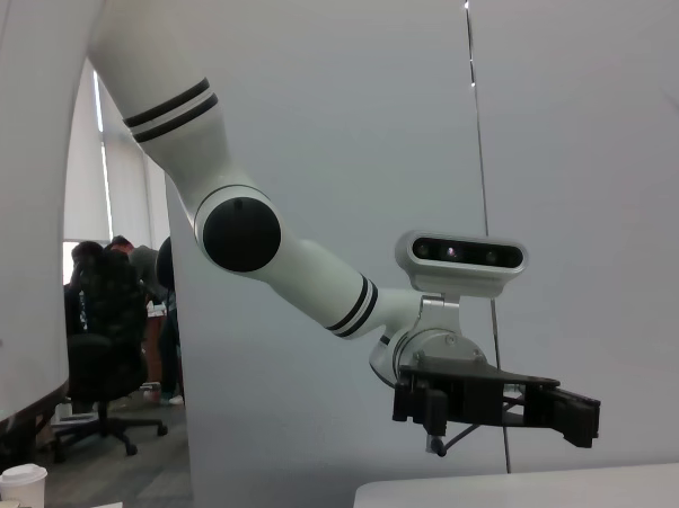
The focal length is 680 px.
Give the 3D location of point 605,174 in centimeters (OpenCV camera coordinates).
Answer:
(32.2, -9.7, 83.3)

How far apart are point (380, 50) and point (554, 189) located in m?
0.279

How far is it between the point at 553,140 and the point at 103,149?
3733 millimetres

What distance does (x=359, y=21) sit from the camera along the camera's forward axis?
34.19 inches

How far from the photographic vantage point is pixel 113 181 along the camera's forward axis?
419.7 cm

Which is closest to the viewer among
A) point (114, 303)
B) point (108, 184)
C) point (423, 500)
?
point (423, 500)

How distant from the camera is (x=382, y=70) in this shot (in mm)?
866

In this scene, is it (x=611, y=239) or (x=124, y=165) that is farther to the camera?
(x=124, y=165)

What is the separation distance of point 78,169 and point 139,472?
6.839 ft

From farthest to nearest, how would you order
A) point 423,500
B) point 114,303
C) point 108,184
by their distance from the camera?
point 108,184 → point 114,303 → point 423,500

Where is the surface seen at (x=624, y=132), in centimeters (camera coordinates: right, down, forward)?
(34.4, -14.7, 83.0)

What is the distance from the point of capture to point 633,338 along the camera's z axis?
836 mm

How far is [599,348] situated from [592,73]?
1.101ft

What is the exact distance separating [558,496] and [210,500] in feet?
1.424

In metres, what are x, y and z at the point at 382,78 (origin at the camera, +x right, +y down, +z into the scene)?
(0.055, -0.223, 0.866)

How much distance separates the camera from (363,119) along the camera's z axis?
0.870m

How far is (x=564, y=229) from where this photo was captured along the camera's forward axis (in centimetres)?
84.0

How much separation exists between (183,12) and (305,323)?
1.419ft

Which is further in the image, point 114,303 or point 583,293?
point 114,303

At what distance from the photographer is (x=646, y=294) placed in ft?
2.729

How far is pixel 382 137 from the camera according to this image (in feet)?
2.846

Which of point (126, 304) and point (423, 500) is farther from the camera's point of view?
point (126, 304)

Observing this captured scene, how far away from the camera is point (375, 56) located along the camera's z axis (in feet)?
2.844
